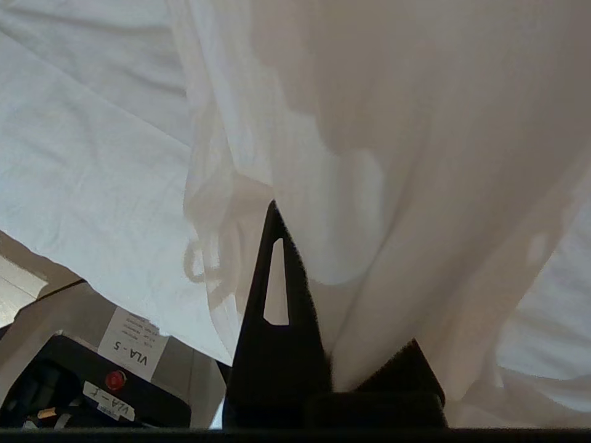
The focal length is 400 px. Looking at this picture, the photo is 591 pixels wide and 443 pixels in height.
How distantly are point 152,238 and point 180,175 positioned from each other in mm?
47

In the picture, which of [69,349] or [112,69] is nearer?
[112,69]

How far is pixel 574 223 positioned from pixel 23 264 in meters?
1.214

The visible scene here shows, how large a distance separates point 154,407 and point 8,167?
20.14 inches

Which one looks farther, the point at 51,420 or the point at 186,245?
the point at 51,420

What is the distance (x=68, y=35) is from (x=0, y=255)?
1016 mm

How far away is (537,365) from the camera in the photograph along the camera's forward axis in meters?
0.211

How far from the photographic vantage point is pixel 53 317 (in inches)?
27.54

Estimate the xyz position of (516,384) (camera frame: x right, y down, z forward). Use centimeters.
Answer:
(11.7, 8.6, 21.3)

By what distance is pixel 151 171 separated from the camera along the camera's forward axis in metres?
0.269

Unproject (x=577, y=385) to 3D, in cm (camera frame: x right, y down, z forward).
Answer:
(14.4, 8.4, 20.7)

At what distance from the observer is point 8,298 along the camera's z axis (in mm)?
1043

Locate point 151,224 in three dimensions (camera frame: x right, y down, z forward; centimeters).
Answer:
(-9.9, 0.2, 26.8)

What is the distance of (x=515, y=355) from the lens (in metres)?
0.214

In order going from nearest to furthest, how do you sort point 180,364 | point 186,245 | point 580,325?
point 580,325 < point 186,245 < point 180,364

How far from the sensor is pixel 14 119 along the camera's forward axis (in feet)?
0.943

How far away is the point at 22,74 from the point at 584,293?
39.5 cm

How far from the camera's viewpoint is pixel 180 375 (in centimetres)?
65.4

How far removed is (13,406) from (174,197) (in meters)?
0.739

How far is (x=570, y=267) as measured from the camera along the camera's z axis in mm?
216

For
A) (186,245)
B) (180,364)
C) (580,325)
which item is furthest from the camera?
(180,364)

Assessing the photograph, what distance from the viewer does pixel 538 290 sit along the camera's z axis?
218mm

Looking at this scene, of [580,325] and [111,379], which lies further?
[111,379]
